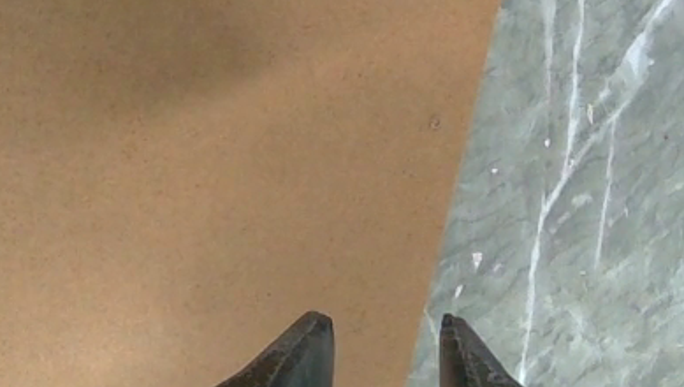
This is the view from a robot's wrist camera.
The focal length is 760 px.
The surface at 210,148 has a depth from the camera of 23.0 cm.
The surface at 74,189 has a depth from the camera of 22.0 cm.
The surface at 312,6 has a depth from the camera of 22.9 cm.
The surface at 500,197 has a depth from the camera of 27.0 cm.
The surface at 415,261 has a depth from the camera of 26.3 cm.
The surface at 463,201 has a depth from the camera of 26.5 cm.
